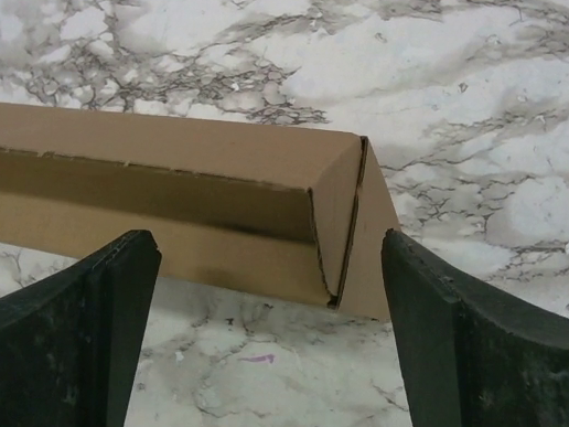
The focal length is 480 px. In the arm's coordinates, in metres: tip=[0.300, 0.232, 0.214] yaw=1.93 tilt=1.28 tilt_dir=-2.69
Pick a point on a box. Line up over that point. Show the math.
Box: pixel (94, 193)
Going straight down, the gripper lands at: (293, 261)
Offset right in the picture ≈ -0.089 m
Offset up in the picture ≈ 0.034 m
Picture right, in the arm's axes = (cos(yaw), sin(yaw)) = (cos(1.93), sin(1.93)) = (-0.352, 0.936)
Picture up, in the arm's axes = (-sin(yaw), cos(yaw)) = (-0.936, -0.352)
Move = offset right × picture right + offset up × picture up = -0.089 × (-0.352, 0.936) + 0.034 × (-0.936, -0.352) = (0.000, -0.095) m
New position = tip + move = (0.300, 0.232) + (0.000, -0.095) = (0.300, 0.137) m
Distance to move = √(0.000² + (-0.095)²) = 0.095 m
Lined up to begin with (within 0.02 m)? 0.095 ≥ 0.02, so no
